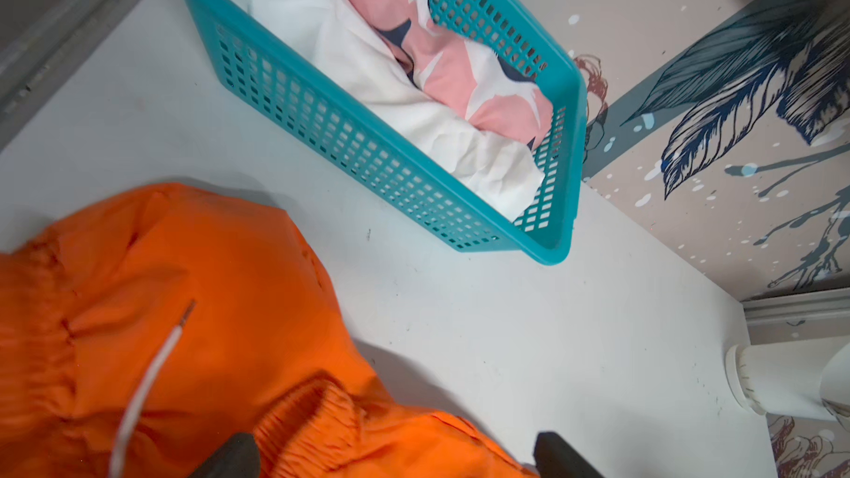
Q: Is the fabric near column 384, row 477 further left than the gripper is?
A: yes
Q: what's the forward distance to the fabric near column 384, row 477 from the fingertips along the tool axis
A: 7.1 cm
Q: What planar move lines the claw up with the teal basket near column 271, row 78, no forward motion?
A: left 9.0 cm, then up 9.9 cm
Q: Seen from my wrist camera, is the fabric near column 384, row 477 above or below my line, and how far?
A: down 13.2 cm
Q: What's the distance from my viewpoint to the teal basket near column 271, row 78?
A: 22.2 cm
